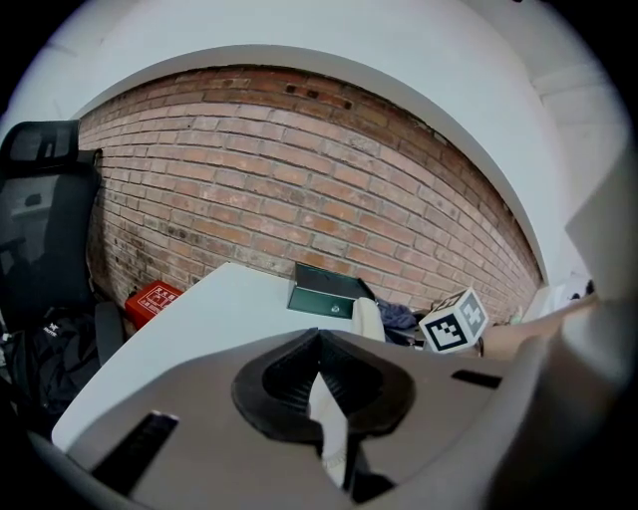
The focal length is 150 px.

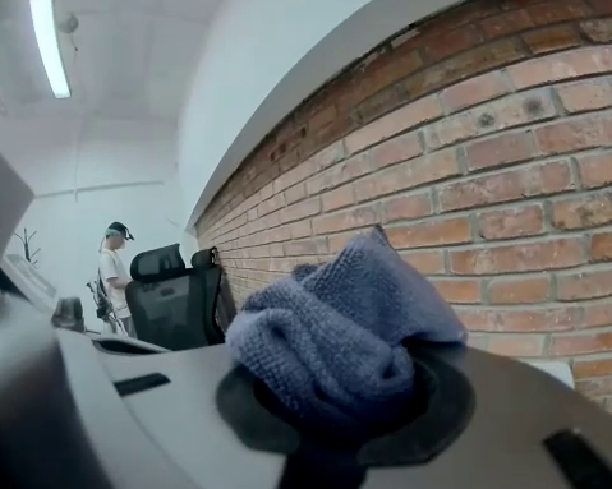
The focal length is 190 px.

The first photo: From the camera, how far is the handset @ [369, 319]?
29.6 cm.

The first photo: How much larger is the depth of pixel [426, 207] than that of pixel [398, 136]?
7.6 cm.

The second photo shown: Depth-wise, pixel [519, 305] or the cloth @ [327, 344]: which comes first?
The cloth @ [327, 344].

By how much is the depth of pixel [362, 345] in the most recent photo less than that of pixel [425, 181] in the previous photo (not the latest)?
38.5 cm.

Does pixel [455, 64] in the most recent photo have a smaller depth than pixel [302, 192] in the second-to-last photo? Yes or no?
Yes.

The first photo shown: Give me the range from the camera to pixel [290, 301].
36.5 cm.

